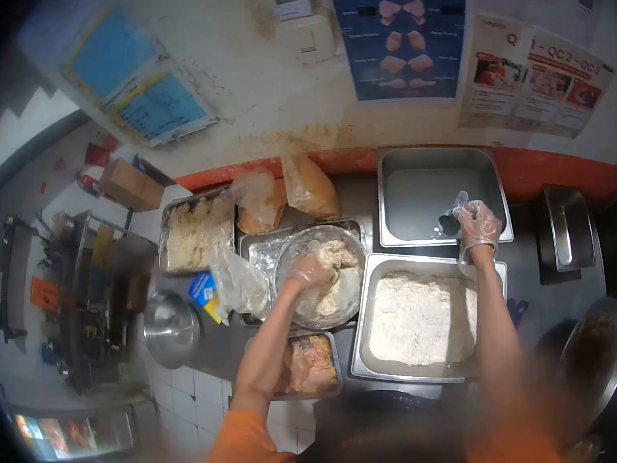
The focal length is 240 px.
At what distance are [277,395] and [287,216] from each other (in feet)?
1.75

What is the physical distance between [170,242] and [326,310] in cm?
64.7

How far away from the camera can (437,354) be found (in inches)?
18.75

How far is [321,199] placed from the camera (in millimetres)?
642

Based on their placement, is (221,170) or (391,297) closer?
(391,297)

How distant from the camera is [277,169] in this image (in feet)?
2.20

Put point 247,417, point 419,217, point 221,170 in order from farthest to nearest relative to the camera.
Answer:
point 221,170, point 419,217, point 247,417

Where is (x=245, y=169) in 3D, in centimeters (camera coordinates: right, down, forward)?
(-19.4, -18.8, 70.7)

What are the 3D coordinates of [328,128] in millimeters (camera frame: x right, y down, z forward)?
(43, -240, 533)

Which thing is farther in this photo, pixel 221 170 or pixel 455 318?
pixel 221 170

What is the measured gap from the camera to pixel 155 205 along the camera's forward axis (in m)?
2.54

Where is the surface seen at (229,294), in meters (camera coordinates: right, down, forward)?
(-0.163, 0.127, 0.469)

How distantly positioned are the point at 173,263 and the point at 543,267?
1.38 meters

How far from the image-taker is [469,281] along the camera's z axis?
0.52 meters

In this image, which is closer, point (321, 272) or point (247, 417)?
point (247, 417)

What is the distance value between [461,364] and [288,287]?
1.549 ft

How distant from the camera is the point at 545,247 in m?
0.60

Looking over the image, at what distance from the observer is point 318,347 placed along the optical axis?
0.59 meters

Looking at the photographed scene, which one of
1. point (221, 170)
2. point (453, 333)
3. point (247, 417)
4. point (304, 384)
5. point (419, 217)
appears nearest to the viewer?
point (247, 417)

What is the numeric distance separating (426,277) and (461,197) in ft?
0.70

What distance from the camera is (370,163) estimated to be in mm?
632

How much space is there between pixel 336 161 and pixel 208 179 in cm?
43.6

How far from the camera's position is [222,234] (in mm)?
719
